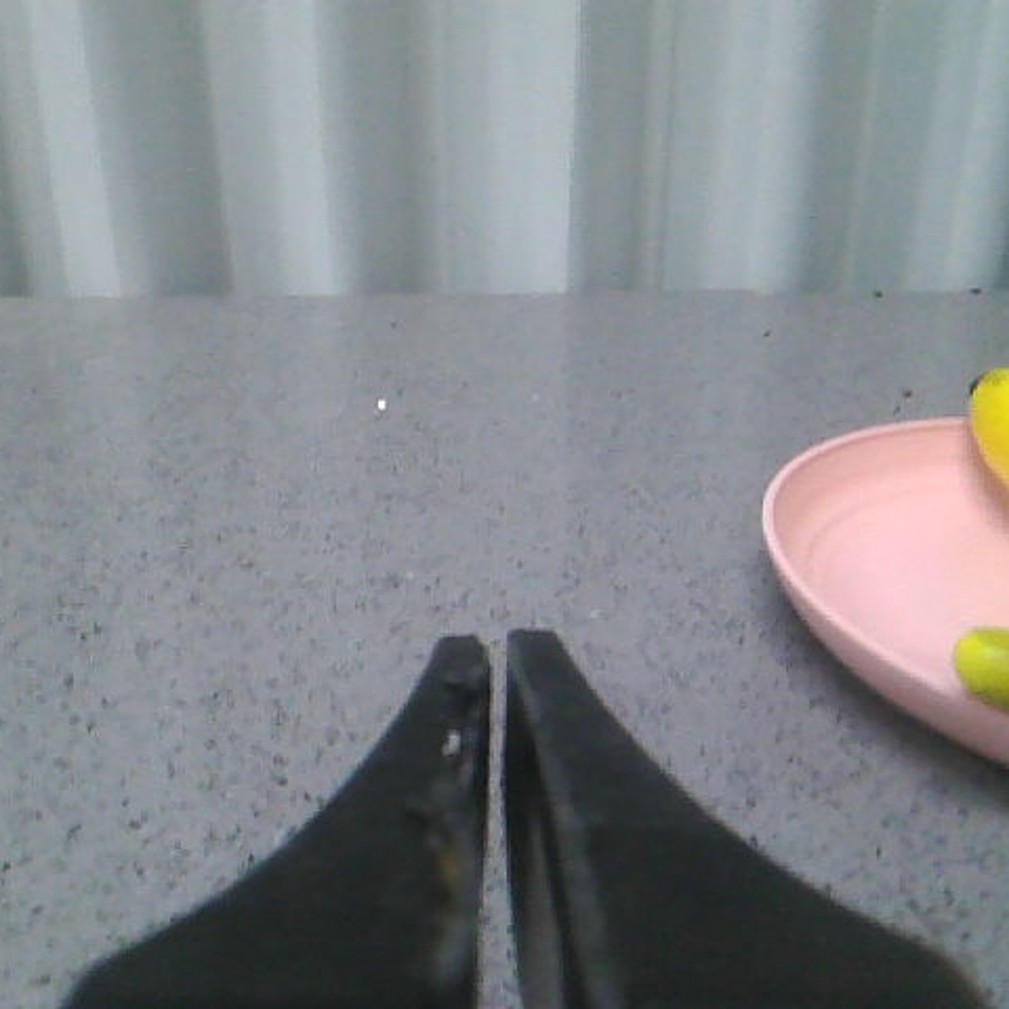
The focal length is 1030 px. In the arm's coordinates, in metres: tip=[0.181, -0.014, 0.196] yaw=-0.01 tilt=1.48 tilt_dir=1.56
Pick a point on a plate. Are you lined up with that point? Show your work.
Plate: at (898, 545)
Going straight down, the gripper lands: below the picture
Error right in the picture ≈ 0.146 m
Error up in the picture ≈ 0.215 m
Picture right, in the arm's axes = (cos(yaw), sin(yaw)) = (cos(-0.01), sin(-0.01)) = (1.000, -0.010)
Picture up, in the arm's axes = (-sin(yaw), cos(yaw)) = (0.010, 1.000)
Move = error right * picture right + error up * picture up = 0.146 * (1.000, -0.010) + 0.215 * (0.010, 1.000) = (0.148, 0.214) m
Goal = tip + move = (0.181, -0.014) + (0.148, 0.214) = (0.329, 0.200) m
Distance to move = sqrt(0.148^2 + 0.214^2) = 0.260 m
Lined up (within 0.02 m)? 0.260 >= 0.02, so no
